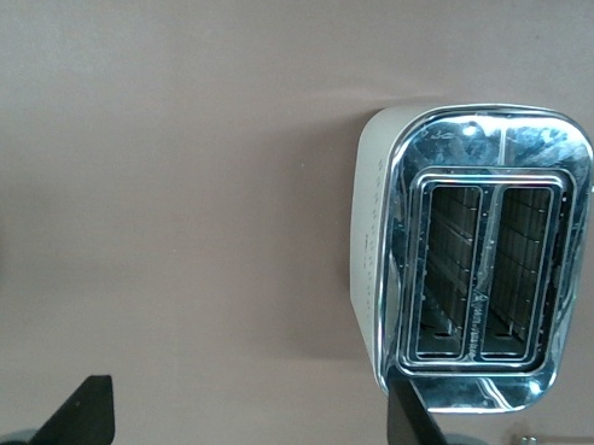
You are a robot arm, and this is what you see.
Let me know the depth of pixel <409, 273>. Report lengths in mm.
Looks like 355 millimetres.
I'd like the distance from the camera to pixel <506, 243>. Report lengths in mm.
About 406 millimetres.
Which sits closer to the camera, pixel <263, 188> or pixel <541, 427>, in this frame?
Going with pixel <263, 188>.
